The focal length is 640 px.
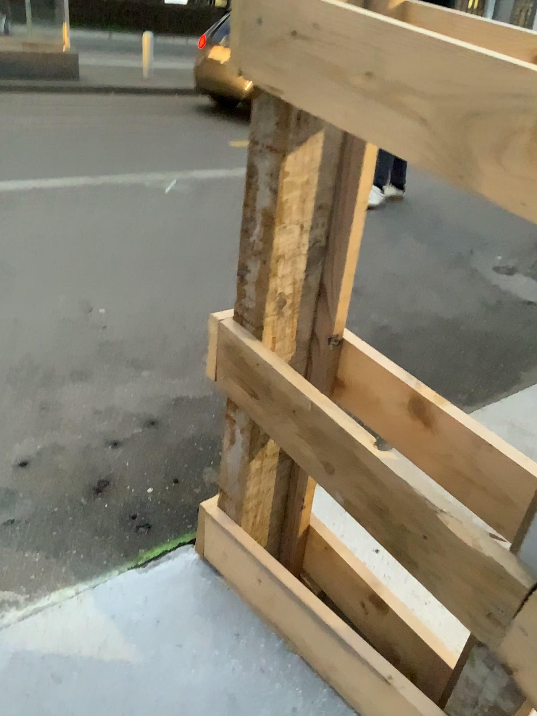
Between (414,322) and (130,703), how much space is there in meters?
1.98

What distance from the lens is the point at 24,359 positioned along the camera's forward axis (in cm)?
218

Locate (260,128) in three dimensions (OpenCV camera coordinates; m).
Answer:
(-0.01, -0.33, 0.93)

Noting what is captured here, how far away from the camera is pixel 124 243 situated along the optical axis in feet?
11.1

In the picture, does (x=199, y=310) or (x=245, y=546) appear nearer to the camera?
(x=245, y=546)

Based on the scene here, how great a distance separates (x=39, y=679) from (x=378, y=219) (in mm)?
3417

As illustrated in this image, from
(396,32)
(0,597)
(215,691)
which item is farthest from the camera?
(0,597)

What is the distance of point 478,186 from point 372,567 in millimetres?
1008

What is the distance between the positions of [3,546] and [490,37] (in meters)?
1.30

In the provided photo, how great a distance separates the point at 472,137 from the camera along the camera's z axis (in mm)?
649

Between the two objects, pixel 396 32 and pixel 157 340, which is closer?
pixel 396 32

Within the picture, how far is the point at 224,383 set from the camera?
1.12 m

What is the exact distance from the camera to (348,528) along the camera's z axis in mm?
1473

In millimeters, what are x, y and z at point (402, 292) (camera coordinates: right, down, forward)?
(631, -309, 3017)

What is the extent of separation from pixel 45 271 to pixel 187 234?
2.94 ft

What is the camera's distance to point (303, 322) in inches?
44.2

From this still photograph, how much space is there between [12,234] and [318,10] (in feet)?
9.92

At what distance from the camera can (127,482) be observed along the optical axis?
1.61 meters

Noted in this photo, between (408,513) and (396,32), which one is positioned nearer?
(396,32)

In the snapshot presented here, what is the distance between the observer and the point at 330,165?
3.20ft

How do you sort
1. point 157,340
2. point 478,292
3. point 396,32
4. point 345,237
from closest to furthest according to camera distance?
point 396,32 → point 345,237 → point 157,340 → point 478,292

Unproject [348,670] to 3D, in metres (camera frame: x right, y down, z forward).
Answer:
(0.13, 0.51, 1.06)

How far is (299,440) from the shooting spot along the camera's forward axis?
1.01 metres
